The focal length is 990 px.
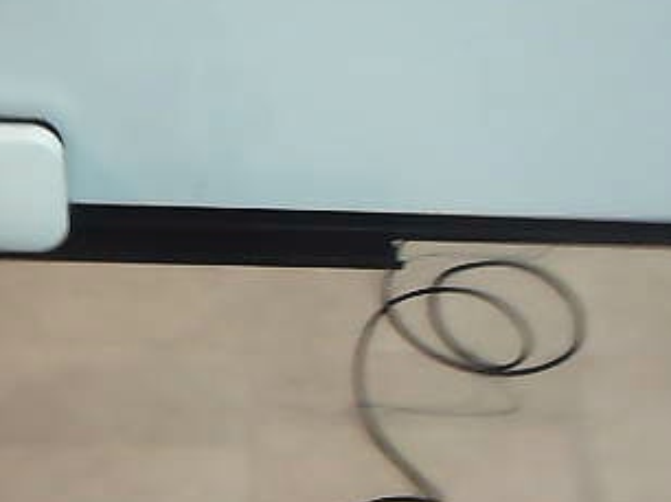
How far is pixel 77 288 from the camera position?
146.7 centimetres

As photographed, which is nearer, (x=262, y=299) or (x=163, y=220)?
(x=163, y=220)

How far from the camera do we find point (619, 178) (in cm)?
47.9

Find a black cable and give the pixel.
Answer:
[455, 351]

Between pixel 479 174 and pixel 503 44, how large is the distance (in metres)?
0.068

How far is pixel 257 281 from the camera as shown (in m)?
1.503

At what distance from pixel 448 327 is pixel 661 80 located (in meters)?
1.016

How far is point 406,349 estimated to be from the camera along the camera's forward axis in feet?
4.604

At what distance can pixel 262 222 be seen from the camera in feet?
1.560

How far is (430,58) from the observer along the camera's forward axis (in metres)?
0.434

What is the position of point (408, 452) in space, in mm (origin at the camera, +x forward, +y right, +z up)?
(1259, 90, -249)

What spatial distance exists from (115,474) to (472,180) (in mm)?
856

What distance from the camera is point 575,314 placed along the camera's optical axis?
1486 mm

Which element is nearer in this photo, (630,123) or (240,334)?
(630,123)

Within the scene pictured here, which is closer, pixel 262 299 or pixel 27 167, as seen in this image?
pixel 27 167

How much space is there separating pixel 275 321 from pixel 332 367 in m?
0.120

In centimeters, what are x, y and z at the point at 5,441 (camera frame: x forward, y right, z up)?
(123.6, -40.9, -23.6)

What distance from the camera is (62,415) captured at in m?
1.273
